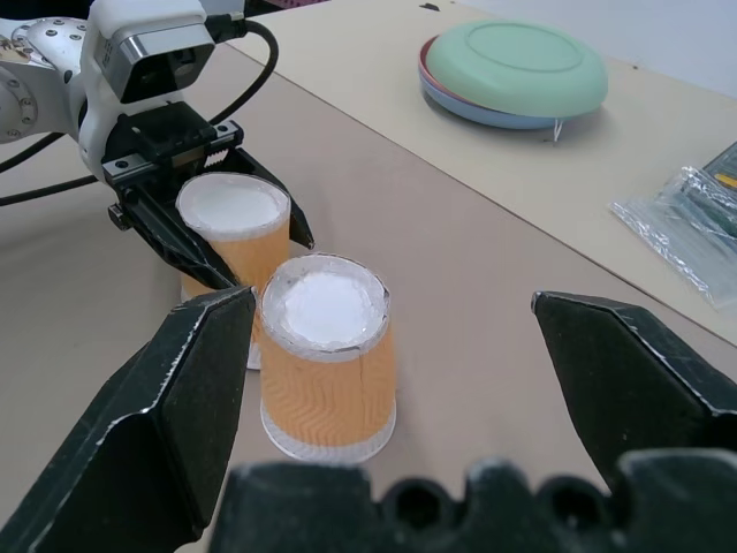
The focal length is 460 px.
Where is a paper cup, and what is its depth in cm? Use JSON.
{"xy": [328, 380], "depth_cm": 18.9}
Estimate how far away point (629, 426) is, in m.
0.070
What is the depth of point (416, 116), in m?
0.487
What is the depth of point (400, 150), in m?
0.436
